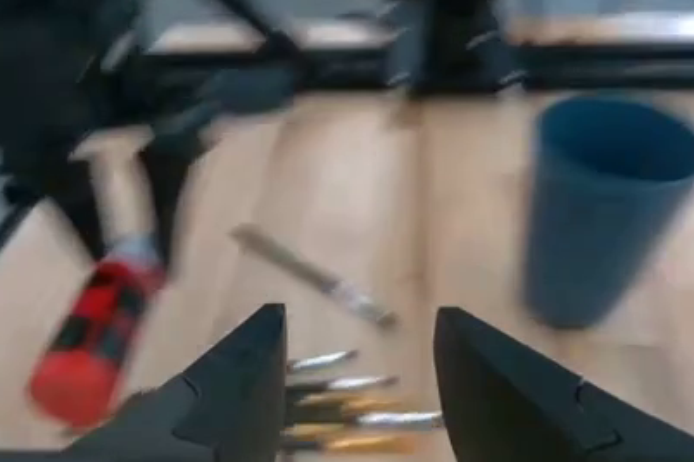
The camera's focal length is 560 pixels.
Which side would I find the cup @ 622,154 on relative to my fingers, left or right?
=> right
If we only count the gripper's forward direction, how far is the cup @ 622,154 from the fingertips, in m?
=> ~0.221 meters
